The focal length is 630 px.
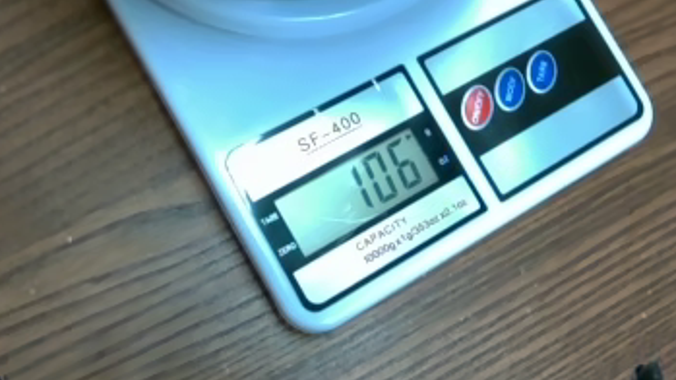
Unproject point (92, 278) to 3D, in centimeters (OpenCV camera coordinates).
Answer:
(-7.8, 2.8, 19.7)

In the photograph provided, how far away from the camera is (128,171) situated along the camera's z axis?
0.685ft

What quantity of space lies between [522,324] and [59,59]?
0.18 metres

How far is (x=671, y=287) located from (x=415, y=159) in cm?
10.5

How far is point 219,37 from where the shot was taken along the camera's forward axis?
0.20 m

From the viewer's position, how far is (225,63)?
20.2 centimetres

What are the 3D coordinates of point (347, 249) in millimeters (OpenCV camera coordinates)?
(3, 18, 195)

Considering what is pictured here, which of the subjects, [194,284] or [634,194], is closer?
[194,284]

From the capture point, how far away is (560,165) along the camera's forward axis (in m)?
0.22

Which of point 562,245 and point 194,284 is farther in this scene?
point 562,245

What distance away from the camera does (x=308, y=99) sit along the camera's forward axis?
0.665ft

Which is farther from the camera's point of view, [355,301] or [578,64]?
[578,64]

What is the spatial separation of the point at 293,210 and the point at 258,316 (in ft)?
0.12

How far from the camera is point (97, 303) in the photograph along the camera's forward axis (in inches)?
7.69

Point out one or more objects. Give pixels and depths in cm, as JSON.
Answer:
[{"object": "scale", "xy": [367, 185], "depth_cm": 20.1}]

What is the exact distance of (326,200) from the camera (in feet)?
0.65

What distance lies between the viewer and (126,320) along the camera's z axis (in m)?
0.20

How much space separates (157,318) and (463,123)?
4.64 inches
